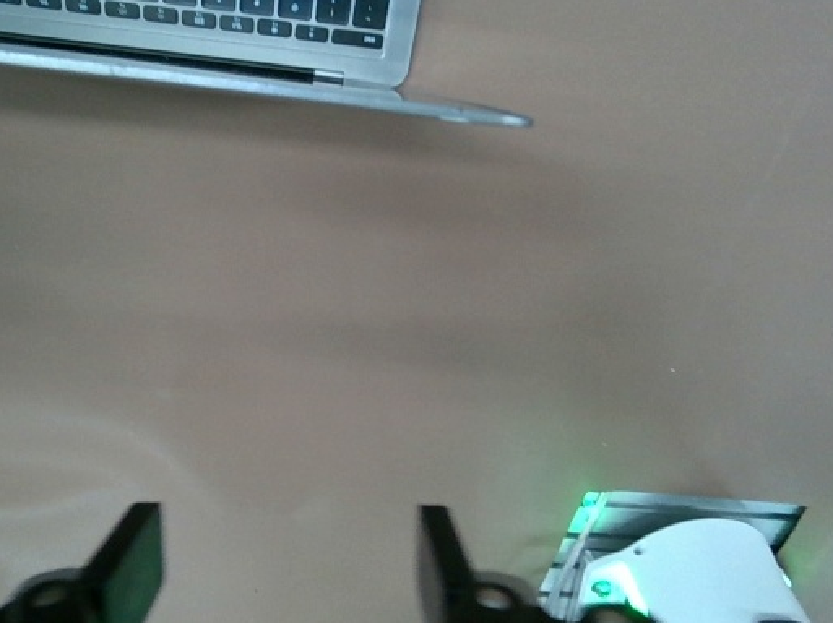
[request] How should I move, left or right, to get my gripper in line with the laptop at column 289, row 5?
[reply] left
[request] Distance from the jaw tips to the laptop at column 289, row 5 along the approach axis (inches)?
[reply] 6.7 in
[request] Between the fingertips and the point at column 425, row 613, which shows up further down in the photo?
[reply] the point at column 425, row 613
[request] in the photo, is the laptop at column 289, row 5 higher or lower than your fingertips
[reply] higher
